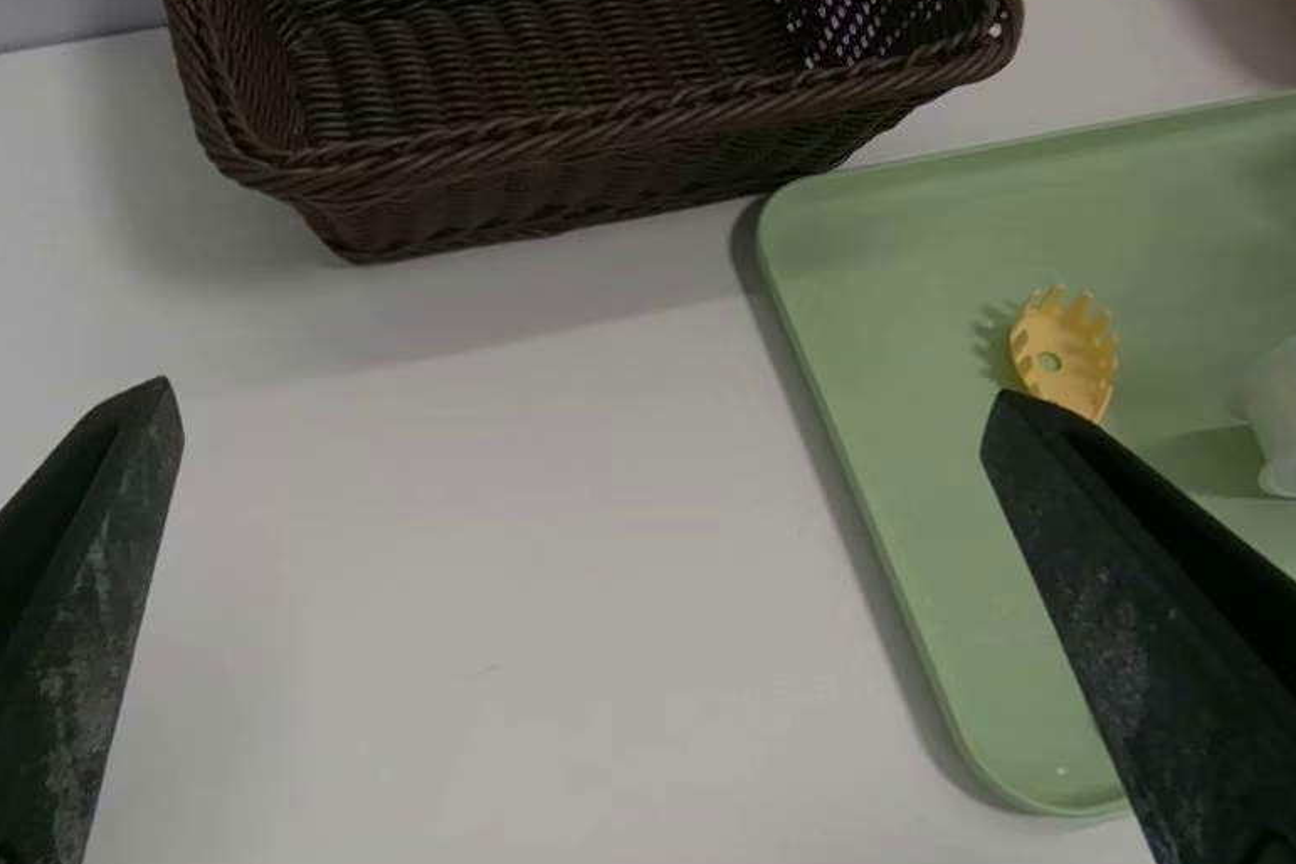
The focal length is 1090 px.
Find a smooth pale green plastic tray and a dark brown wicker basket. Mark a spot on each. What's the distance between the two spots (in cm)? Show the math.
Smooth pale green plastic tray: at (1165, 212), depth ≈ 46.6 cm
Dark brown wicker basket: at (530, 36), depth ≈ 50.4 cm
Offset in the image plane ≈ 28.9 cm
Depth offset = 50.4 - 46.6 = 3.8 cm
Distance = √(offset in the image plane² + depth offset²) = √(28.9² + 3.8²) = 29.1 cm
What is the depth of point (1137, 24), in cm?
52.4
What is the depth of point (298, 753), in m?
0.365
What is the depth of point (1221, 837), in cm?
8.5
